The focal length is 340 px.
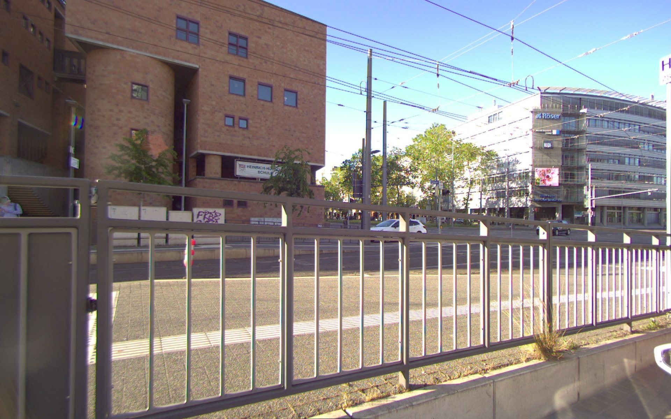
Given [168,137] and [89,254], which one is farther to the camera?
[168,137]

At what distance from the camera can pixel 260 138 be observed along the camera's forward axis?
101ft

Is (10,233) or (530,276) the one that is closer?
(530,276)

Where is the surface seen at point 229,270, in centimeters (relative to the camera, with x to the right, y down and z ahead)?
(-264, 136, 836)

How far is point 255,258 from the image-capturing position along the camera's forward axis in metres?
10.9

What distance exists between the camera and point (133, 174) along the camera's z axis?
68.7 feet

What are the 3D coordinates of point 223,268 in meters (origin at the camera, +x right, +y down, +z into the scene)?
(-2.92, 1.38, 8.75)

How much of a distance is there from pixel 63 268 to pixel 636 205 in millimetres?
94239

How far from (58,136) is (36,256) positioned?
33042 millimetres

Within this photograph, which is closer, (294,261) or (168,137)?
(294,261)

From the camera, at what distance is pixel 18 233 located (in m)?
10.6

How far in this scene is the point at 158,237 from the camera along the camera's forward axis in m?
12.5

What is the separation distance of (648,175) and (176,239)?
92.6m

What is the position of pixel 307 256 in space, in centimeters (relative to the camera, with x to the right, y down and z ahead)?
(-101, 143, 1140)

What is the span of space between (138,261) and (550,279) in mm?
10104

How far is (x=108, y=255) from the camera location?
9389 mm

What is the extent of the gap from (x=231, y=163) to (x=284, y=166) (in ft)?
38.4

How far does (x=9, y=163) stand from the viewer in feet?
75.8

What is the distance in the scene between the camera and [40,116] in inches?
1184

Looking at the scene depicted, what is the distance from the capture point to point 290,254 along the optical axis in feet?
38.8

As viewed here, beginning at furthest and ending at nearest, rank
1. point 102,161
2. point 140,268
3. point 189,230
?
point 102,161 → point 189,230 → point 140,268

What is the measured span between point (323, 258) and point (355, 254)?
1727mm

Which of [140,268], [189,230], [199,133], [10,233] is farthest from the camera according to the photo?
[199,133]
